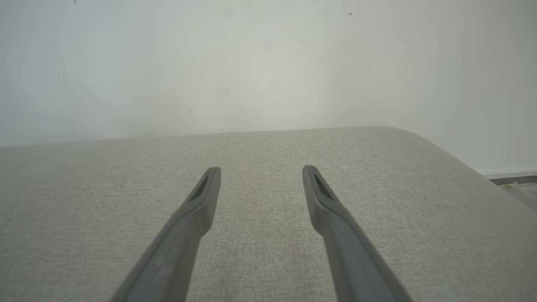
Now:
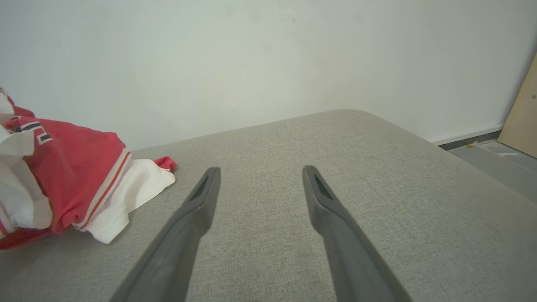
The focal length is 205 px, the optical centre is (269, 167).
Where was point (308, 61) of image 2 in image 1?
[356, 64]
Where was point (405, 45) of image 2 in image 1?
[469, 64]
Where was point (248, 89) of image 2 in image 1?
[282, 85]
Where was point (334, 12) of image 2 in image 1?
[399, 11]
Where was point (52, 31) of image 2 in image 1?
out of view
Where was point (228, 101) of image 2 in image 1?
[256, 96]
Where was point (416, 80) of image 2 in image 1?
[473, 105]
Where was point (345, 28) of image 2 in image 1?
[407, 33]
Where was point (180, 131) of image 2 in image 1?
[197, 121]
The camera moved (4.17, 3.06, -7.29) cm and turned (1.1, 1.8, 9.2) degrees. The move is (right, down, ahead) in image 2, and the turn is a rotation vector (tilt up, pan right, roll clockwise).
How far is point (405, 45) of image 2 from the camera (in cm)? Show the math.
Same point in image 1: (469, 64)
Lens distortion: too large to triangulate
Depth ≈ 56.7 cm
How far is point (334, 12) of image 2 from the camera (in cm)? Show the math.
Same point in image 1: (399, 11)
Lens distortion: too large to triangulate
Depth ≈ 50.5 cm
